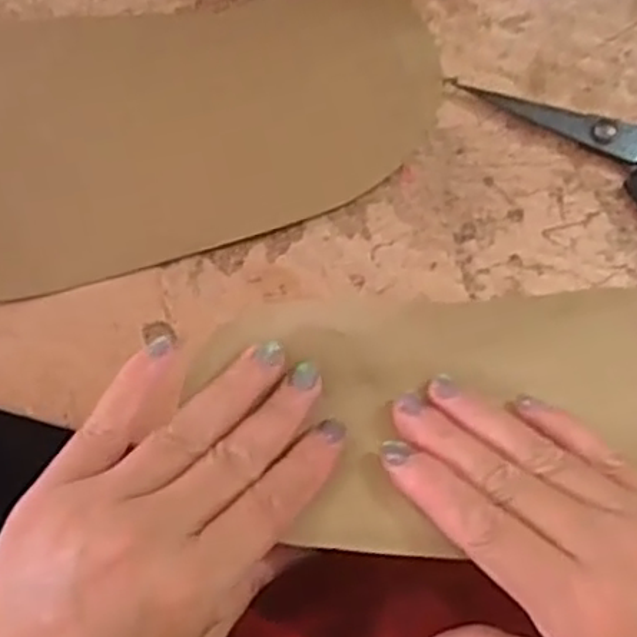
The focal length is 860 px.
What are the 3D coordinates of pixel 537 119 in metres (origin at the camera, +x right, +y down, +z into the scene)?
(0.098, -0.090, 0.396)

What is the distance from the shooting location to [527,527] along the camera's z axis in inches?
11.04

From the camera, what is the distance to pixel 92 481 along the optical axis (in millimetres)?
273

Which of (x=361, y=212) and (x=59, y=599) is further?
(x=361, y=212)

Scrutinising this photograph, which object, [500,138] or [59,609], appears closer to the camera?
[59,609]

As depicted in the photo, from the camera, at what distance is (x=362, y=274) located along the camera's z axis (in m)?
0.367

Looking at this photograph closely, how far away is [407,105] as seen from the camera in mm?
403

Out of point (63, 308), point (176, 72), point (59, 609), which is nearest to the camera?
point (59, 609)

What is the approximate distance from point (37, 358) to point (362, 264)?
14.1 cm

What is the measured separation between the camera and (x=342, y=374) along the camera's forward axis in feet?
1.044

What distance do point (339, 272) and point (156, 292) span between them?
78 millimetres

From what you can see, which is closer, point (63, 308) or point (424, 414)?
point (424, 414)

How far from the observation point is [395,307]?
1.068ft

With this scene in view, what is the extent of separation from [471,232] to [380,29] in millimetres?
111

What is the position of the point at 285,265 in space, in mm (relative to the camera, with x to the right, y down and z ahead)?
(-15, -23, 365)

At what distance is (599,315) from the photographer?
34.2 cm

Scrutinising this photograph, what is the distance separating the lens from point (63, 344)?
344 millimetres

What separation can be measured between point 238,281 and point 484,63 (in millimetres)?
159

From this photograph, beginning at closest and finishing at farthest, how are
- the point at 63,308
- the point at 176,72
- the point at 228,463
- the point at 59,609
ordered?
the point at 59,609
the point at 228,463
the point at 63,308
the point at 176,72

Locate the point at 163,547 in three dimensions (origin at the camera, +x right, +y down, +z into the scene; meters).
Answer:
(-0.048, 0.070, 0.261)

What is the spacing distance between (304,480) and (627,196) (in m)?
0.203

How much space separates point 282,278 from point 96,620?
162 mm

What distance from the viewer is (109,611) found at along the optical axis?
25.3 cm
